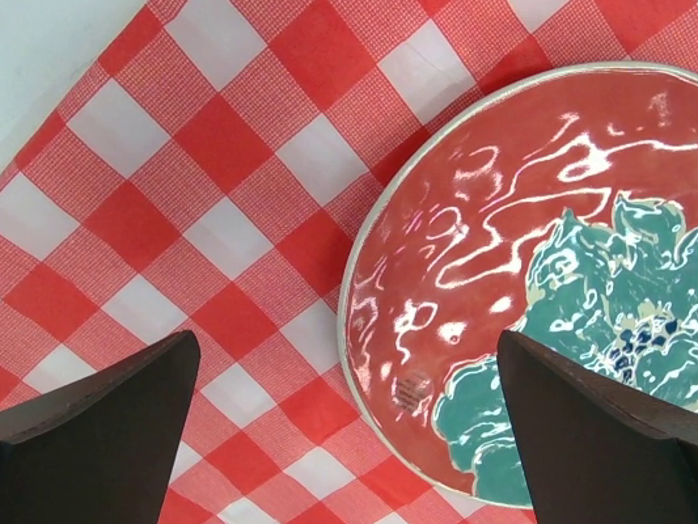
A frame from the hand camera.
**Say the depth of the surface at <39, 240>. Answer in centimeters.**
The depth is 22.9 cm.

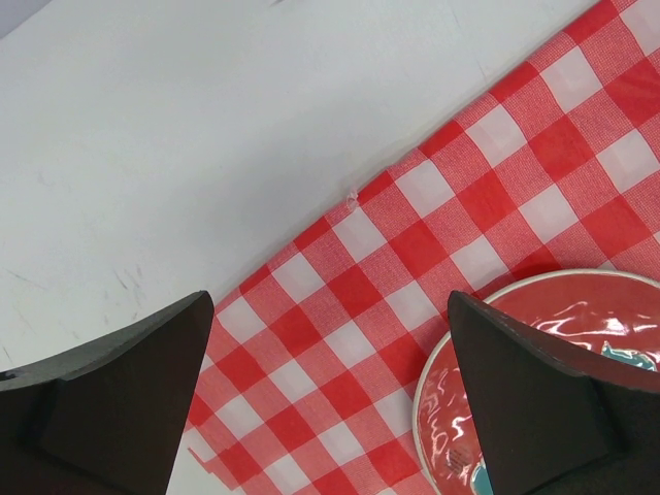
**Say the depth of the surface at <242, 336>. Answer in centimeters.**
The depth is 31.6 cm.

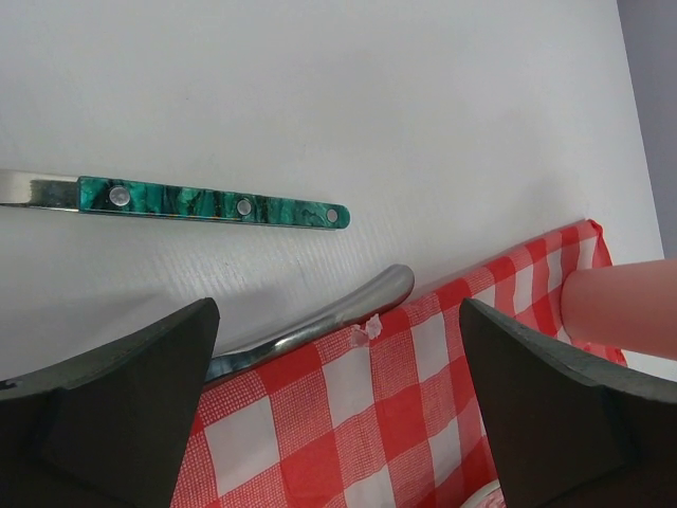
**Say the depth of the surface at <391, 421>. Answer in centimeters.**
The depth is 21.3 cm.

